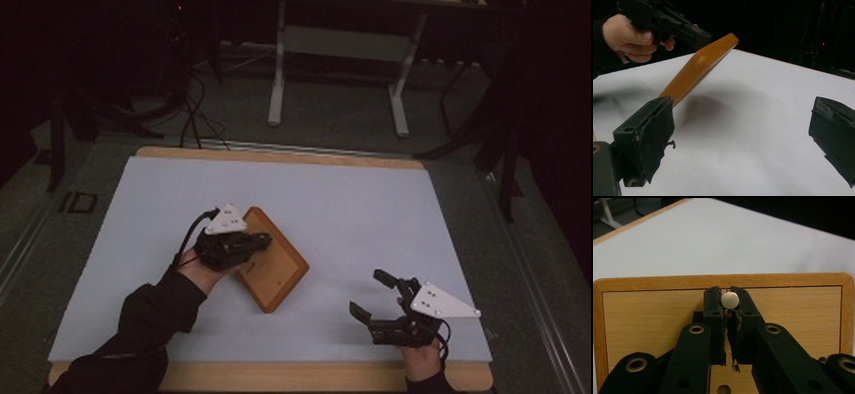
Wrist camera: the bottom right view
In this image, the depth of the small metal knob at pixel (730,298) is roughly 8.0 centimetres.
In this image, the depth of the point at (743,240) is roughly 39.4 centimetres.
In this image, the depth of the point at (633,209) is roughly 194.7 centimetres.
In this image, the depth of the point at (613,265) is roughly 29.8 centimetres.
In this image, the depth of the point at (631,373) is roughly 5.3 centimetres.
